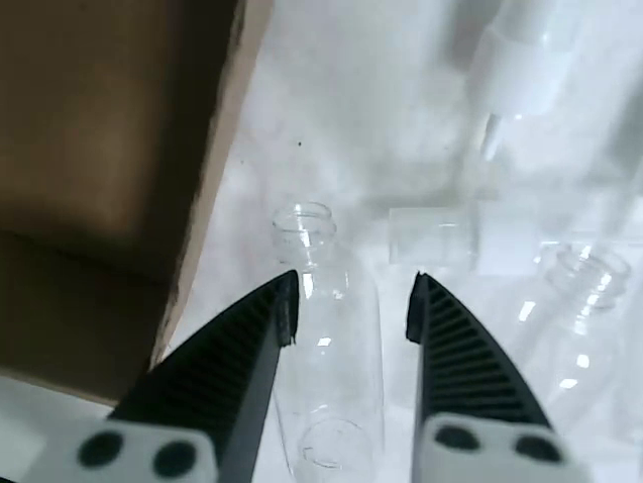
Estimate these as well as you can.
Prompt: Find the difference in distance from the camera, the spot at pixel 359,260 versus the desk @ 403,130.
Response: 2.2 centimetres.

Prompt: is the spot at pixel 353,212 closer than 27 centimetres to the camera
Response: Yes.

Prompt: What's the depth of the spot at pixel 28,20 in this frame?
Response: 13.2 centimetres.

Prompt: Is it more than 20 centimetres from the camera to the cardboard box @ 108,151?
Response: No.

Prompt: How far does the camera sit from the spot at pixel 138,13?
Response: 13.0 centimetres.

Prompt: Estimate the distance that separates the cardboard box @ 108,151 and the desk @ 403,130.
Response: 9.5 centimetres.

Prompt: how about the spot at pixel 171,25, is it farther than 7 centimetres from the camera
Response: Yes.

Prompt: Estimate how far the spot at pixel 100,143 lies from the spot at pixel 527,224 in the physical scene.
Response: 14.1 centimetres.

